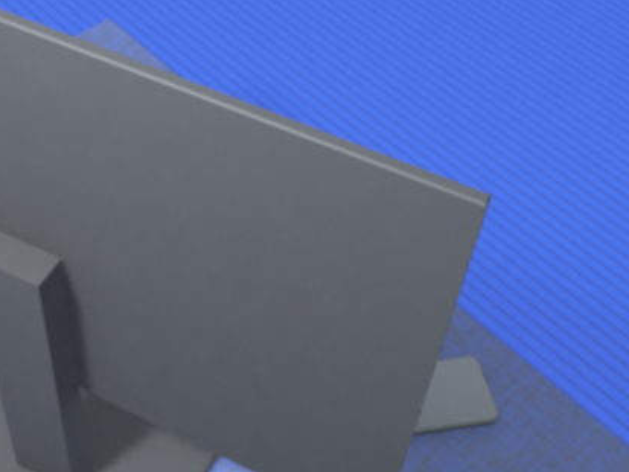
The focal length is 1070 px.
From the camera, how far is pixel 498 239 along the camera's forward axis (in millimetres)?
2243

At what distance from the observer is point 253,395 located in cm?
66.0

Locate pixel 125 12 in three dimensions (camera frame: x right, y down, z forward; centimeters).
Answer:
(-46.4, -54.8, 262.0)

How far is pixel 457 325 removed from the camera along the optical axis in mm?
994

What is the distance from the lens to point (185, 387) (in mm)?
692

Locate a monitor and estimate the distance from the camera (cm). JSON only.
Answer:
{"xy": [83, 238], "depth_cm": 62.3}

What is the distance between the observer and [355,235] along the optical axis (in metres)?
0.516

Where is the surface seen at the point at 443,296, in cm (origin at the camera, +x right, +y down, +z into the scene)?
(6.2, 2.9, 51.9)

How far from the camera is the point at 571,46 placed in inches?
105.29

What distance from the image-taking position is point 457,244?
491 millimetres

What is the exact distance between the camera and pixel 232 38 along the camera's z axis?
2.589 metres
